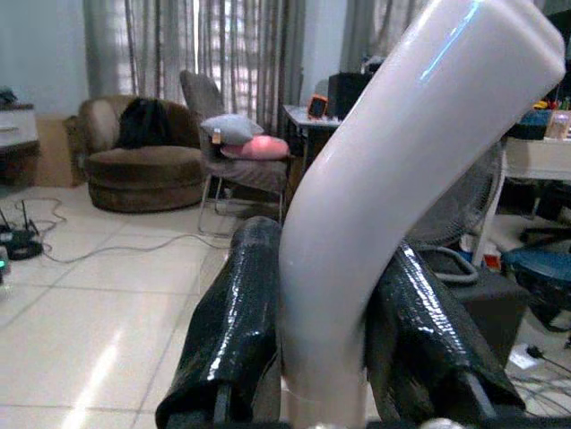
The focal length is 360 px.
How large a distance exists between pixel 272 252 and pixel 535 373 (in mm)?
1266

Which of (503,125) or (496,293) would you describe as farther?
(496,293)

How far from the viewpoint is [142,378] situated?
0.946m

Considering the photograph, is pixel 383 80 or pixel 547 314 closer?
pixel 383 80

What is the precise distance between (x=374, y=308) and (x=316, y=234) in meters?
0.019

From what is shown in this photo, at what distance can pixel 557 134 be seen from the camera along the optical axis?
1125mm

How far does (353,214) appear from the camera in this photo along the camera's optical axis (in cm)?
6.4

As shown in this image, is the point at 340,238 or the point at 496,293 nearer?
the point at 340,238

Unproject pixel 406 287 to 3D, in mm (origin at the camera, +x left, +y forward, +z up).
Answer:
(-22, 66, -13)

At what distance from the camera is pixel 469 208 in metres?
0.950

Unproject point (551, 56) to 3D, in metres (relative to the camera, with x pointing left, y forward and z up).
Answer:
(-0.047, 0.064, 0.028)

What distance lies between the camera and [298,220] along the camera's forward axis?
7.1 centimetres

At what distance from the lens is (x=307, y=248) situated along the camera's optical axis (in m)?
0.068

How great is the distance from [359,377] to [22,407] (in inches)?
42.46

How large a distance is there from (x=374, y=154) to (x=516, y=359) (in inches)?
49.73

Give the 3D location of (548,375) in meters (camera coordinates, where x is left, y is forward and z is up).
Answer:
(-0.741, 1.025, -0.454)

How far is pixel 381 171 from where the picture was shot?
0.062m

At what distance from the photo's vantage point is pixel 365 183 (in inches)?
2.46

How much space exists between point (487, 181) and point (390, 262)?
40.02 inches

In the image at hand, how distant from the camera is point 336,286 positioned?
0.067 metres

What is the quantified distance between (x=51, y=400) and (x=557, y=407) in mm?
1255
